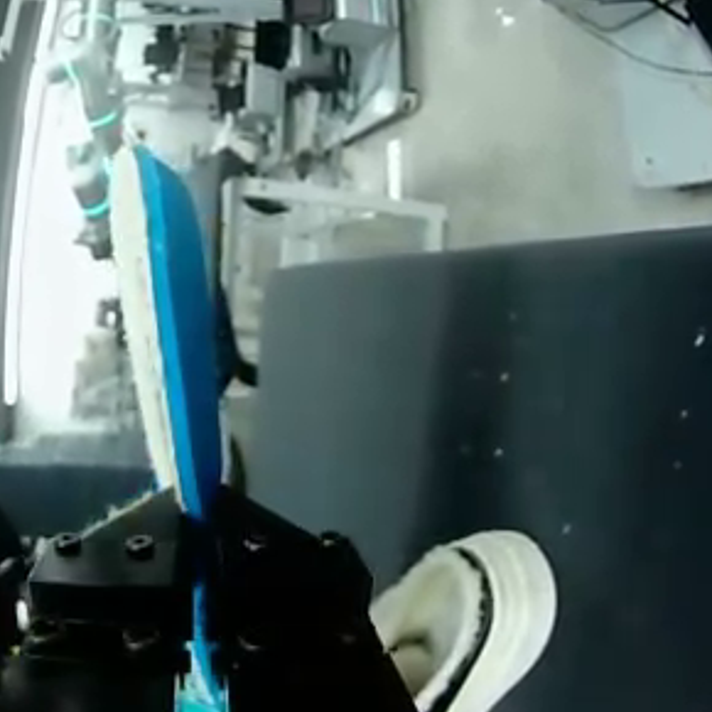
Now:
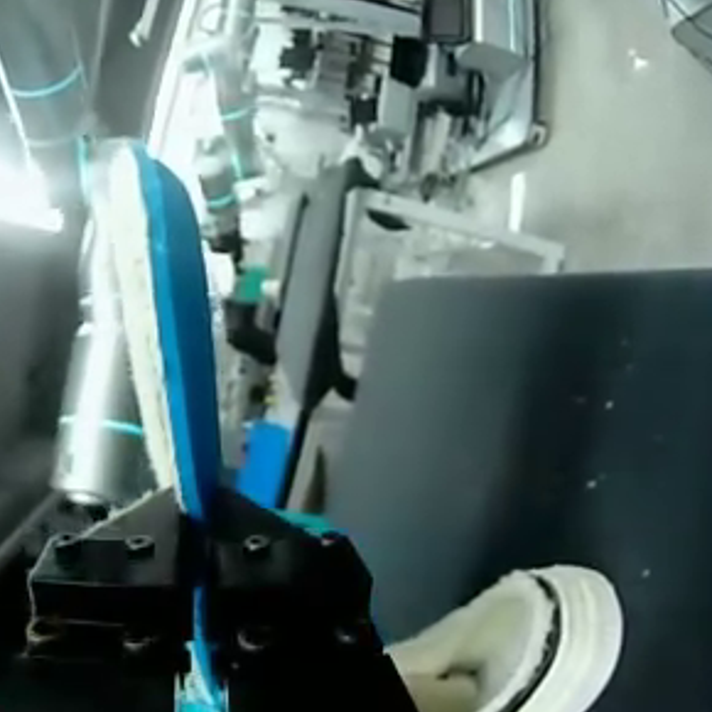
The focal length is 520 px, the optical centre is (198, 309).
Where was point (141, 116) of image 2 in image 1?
[10, 132]
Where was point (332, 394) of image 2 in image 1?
[235, 382]
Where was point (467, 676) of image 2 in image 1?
[415, 645]
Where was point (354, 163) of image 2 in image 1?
[227, 153]
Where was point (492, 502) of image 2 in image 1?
[406, 475]
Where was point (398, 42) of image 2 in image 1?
[262, 27]
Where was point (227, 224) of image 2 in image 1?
[105, 230]
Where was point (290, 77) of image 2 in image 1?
[156, 72]
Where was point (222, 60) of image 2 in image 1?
[85, 66]
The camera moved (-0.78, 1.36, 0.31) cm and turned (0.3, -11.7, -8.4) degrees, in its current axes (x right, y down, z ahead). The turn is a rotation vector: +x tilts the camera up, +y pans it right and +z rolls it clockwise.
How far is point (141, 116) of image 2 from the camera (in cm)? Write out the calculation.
Match in image 1: (10, 132)
Lens distortion: too large to triangulate
Depth: about 494.2 cm
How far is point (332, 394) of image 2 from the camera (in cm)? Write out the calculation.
Match in image 1: (235, 382)
Lens distortion: small
Corrected for the turn = (235, 382) rotated by (-0.3, 11.7, 8.4) degrees = (333, 400)
Shift in y = 400 - 394 = 6 px, too small to triangulate
Depth: about 143.2 cm
